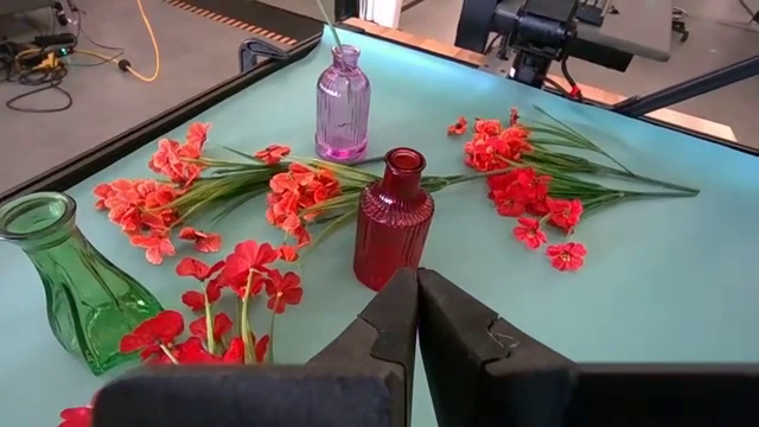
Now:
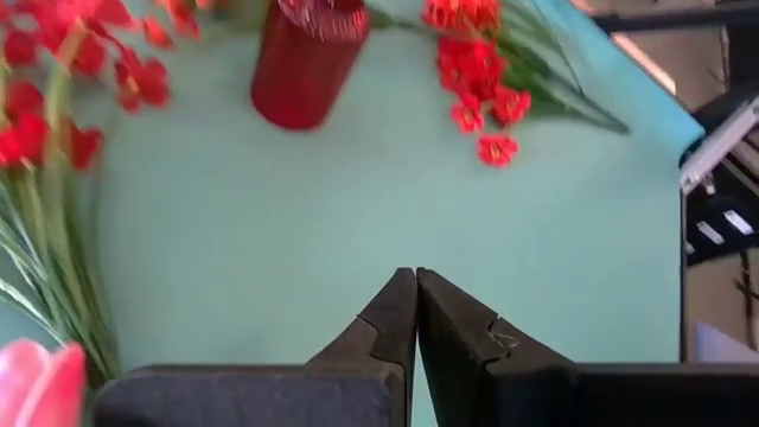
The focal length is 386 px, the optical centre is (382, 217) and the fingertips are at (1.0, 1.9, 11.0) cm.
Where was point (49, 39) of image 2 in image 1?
[232, 284]
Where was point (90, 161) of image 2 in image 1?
[264, 356]
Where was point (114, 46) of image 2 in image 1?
[267, 273]
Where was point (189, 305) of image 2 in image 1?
out of view
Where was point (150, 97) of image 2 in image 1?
[290, 300]
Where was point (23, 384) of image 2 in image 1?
out of view
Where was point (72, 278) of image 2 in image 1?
out of view
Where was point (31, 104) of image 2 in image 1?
[225, 328]
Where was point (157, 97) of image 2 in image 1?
[294, 298]
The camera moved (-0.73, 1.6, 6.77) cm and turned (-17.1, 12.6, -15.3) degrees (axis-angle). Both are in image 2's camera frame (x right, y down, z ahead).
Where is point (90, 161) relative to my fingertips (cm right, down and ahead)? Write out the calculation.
Match in image 1: (264, 356)
Lens distortion: small
Without the rotation = (264, 356) rotated by (17.1, -12.6, 15.3) degrees = (152, 195)
Disparity in x = 152 - 90 = 62 px
Pixels from centre = 152 - 382 = -230 px
Depth = (focal length * move right - pixels from centre * move ahead) / disparity = (386 * (-0.73) - (-230) * 6.77) / 62 = (-281.78 - (-1557.1)) / 62 = 1275.32 / 62 = 20.6 cm
Right of the camera ≈ -15.8 cm
Down from the camera ≈ -3.0 cm
Offset = (right, down, depth) - fingertips = (-15.8, -3.0, 20.6) - (1.0, 1.9, 11.0) = (-16.8, -4.9, 9.6) cm
Is that point where the fingertips would close? no
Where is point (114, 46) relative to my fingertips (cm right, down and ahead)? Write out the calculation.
Match in image 1: (267, 273)
Lens distortion: small
Without the rotation = (267, 273) rotated by (17.1, -12.6, 15.3) degrees = (168, 109)
Disparity in y = 109 - 46 = 63 px
Pixels from centre = 109 - 217 = -108 px
Depth = (focal length * move down - pixels from centre * move ahead) / disparity = (386 * 1.6 - (-108) * 6.77) / 63 = (617.6 - (-731.16)) / 63 = 1348.76 / 63 = 21.4 cm
Right of the camera ≈ -15.1 cm
Down from the camera ≈ -9.6 cm
Offset = (right, down, depth) - fingertips = (-15.1, -9.6, 21.4) - (1.0, 1.9, 11.0) = (-16.1, -11.5, 10.4) cm
Is that point where the fingertips would close? no
